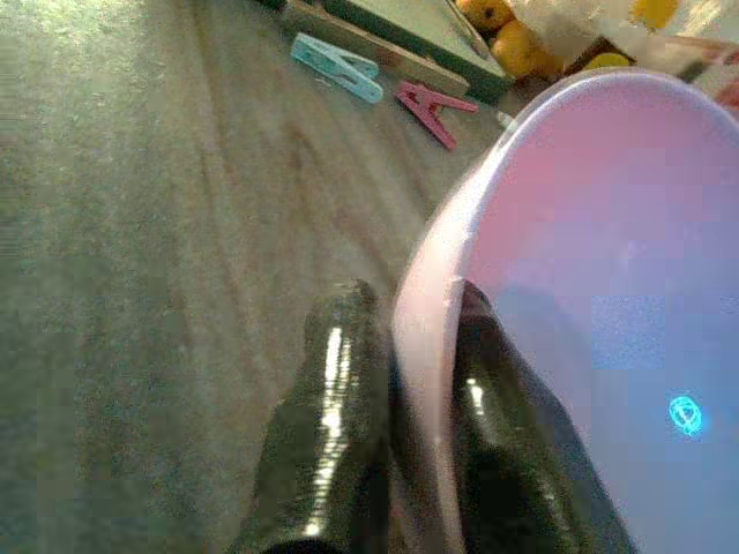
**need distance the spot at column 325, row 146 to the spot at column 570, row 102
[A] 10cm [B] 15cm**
B

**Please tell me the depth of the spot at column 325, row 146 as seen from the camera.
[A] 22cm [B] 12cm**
A

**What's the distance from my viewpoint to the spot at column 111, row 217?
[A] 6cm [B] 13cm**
B

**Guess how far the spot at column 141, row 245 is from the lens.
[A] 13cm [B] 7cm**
A

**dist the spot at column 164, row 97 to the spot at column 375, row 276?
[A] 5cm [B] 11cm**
B

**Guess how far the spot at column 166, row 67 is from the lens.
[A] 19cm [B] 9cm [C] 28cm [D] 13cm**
A

